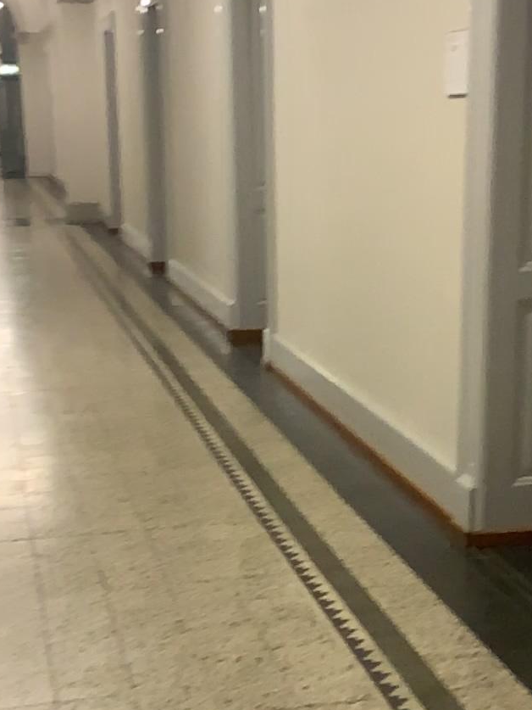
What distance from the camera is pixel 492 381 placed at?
449 centimetres

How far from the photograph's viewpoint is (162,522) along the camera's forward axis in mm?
4806

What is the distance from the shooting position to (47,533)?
15.4 ft

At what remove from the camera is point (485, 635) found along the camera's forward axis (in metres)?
3.80

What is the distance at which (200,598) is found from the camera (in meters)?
4.12
